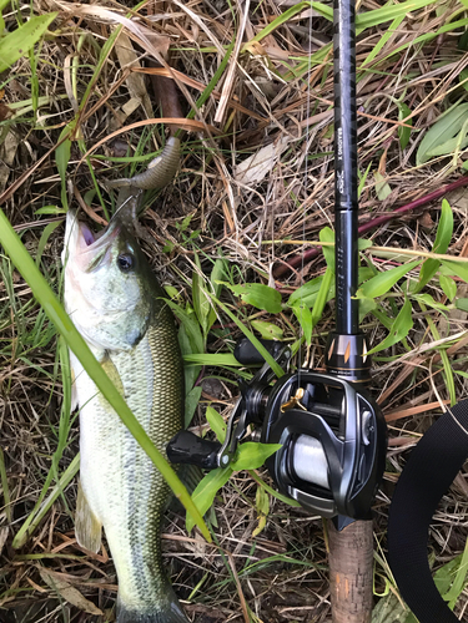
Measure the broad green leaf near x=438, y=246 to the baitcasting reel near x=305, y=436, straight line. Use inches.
4.5
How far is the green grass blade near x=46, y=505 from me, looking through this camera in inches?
13.4
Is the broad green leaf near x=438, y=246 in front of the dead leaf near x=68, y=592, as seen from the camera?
yes
